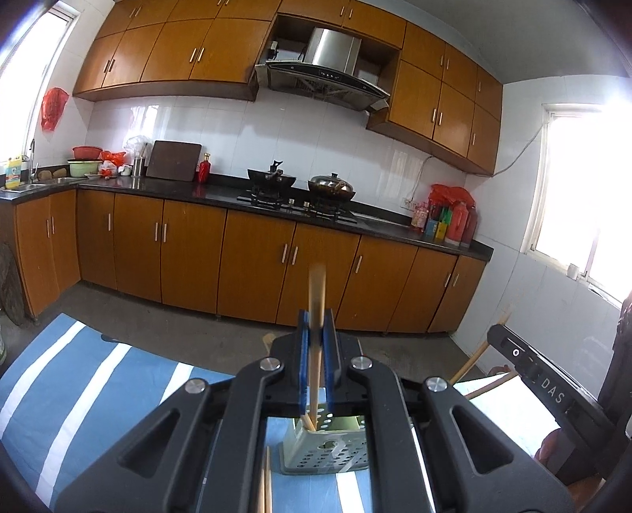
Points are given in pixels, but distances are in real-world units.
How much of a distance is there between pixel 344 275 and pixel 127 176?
5.798 feet

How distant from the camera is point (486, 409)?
368mm

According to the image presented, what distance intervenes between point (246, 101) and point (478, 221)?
7.074 feet

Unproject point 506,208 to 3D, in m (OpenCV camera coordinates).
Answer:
(1.533, -0.395, 1.478)

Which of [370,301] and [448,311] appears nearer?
[370,301]

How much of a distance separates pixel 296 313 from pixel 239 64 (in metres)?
1.627

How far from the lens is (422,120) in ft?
4.544

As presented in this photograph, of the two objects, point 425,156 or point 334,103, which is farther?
point 425,156

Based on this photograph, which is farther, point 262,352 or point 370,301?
point 370,301

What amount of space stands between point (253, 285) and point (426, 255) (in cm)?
111.9

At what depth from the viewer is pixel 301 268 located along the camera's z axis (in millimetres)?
1391

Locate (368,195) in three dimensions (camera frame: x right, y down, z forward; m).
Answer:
(0.427, -0.506, 1.889)

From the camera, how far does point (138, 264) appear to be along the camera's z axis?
1.212m

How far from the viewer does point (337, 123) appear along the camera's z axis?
166.3 cm

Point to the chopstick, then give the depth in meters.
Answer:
(317, 312), 0.110 meters

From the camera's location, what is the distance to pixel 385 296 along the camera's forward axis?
5.102ft

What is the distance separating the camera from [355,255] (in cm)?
141.7

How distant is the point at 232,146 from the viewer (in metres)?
1.601

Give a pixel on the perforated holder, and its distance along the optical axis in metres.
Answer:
(328, 450), 0.195 metres
